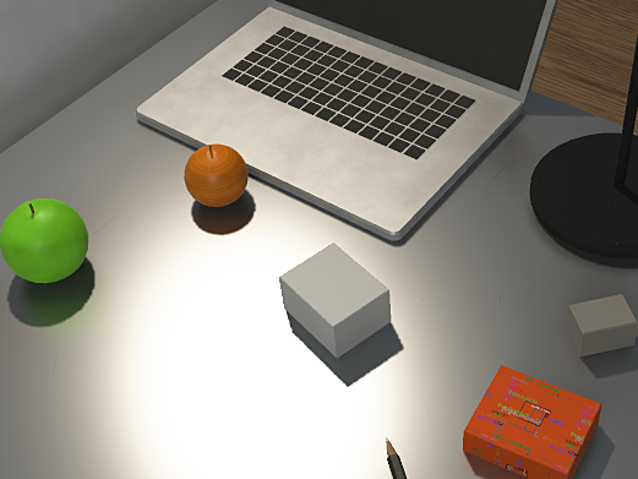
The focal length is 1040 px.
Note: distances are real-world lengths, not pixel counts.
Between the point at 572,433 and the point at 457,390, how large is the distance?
10.9cm

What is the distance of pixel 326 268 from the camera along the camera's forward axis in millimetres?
911

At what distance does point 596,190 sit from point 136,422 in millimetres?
476

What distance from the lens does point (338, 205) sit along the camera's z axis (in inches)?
39.82

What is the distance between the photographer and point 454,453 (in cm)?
81.9

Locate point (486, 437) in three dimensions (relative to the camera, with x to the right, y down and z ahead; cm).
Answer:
(12.9, 15.2, 79.3)

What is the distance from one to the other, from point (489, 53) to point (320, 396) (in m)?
0.444

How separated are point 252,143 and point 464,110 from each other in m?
0.225

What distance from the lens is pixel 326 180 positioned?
3.404 feet

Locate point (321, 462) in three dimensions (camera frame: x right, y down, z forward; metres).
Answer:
(0.002, 0.177, 0.824)

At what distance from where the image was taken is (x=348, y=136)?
1082mm

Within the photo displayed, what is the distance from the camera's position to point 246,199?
3.434 ft

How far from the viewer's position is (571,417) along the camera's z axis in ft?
2.623

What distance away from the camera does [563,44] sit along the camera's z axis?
2524 millimetres
